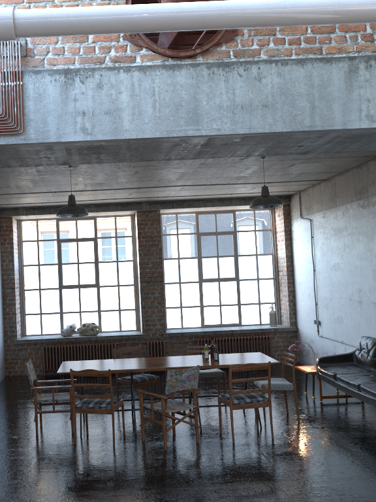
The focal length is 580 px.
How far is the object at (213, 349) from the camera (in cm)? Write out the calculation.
Edges: (212, 337), (212, 359)
Real size: about 31.5 cm
Size in the image = 359 - 337 = 22 px
Distance = focal length * real size / size in the image = 580 * 31.5 / 22 = 830.5 cm
